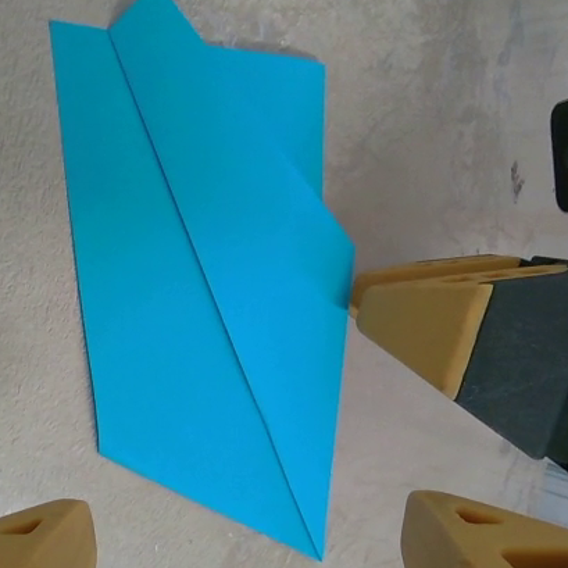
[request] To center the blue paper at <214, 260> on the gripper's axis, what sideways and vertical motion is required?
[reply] 0.8 cm left, 1.9 cm up
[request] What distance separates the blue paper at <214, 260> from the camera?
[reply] 15.6 cm
